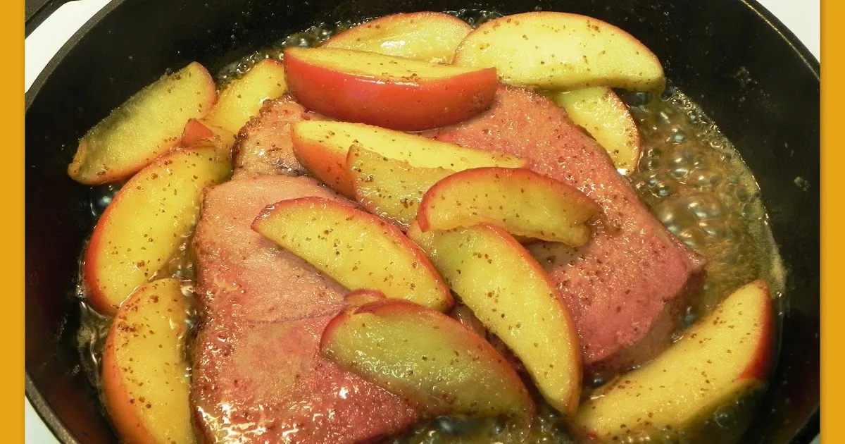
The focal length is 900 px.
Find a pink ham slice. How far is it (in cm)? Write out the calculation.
Pixel: (612, 262)
Opposite edges: (503, 87), (662, 348)
Size in pixels = √((662 - 503)² + (348 - 87)²) = 306 px
True size ≈ 9.6 cm
Distance = focal length × true size / size in pixels = 900 × 9.6 / 306 = 28.2 cm
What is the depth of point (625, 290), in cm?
27.5
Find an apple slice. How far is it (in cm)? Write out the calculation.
Pixel: (382, 142)
Opposite edges: (294, 145), (524, 161)
Size in pixels = √((524 - 294)² + (161 - 145)²) = 231 px
True size ≈ 7.5 cm
Distance = focal length × true size / size in pixels = 900 × 7.5 / 231 = 29.2 cm
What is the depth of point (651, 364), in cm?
27.1
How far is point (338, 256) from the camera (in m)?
0.268
